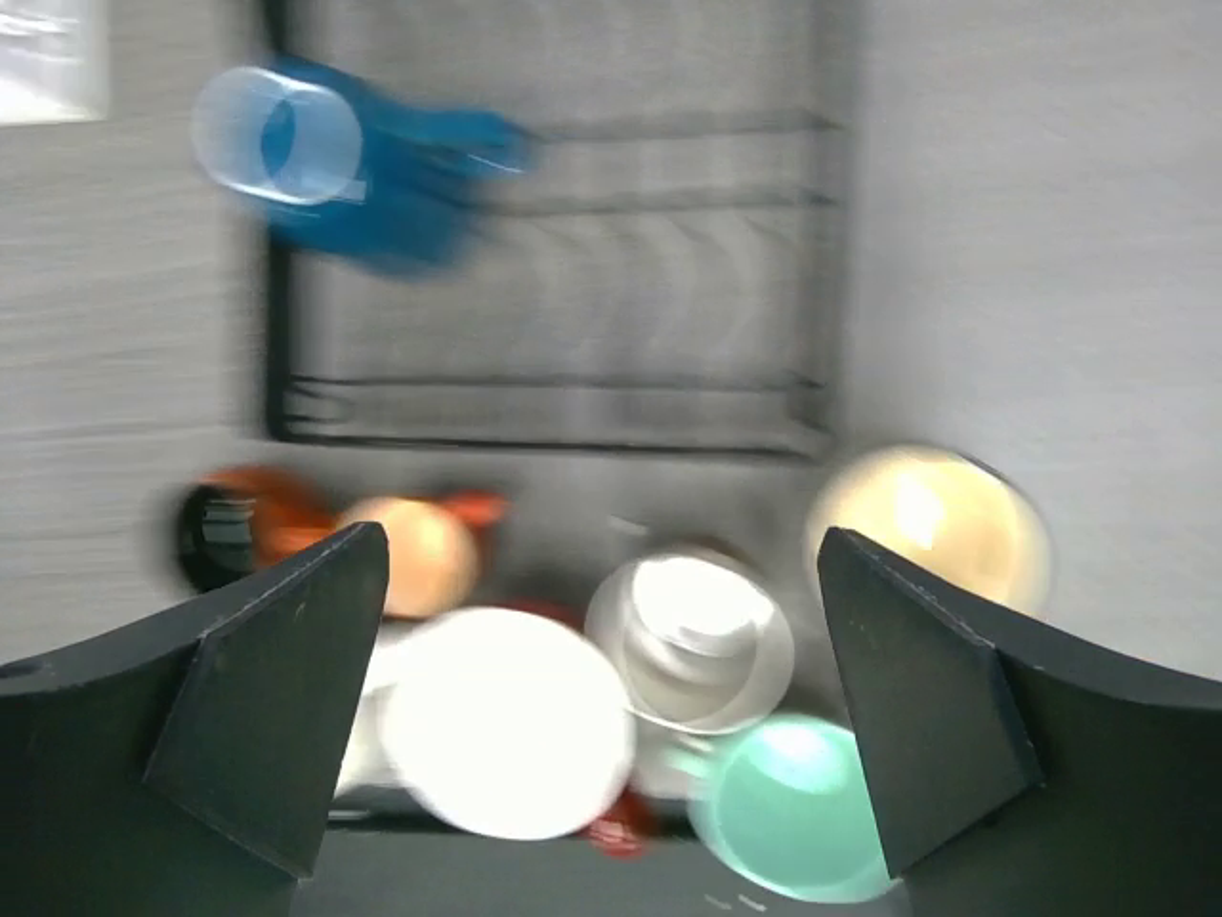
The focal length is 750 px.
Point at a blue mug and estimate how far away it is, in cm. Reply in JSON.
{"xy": [363, 176], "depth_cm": 28.8}
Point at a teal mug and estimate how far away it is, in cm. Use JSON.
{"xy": [778, 807], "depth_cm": 38.5}
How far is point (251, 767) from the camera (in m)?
0.094
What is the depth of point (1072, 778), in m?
0.067
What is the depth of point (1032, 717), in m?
0.074
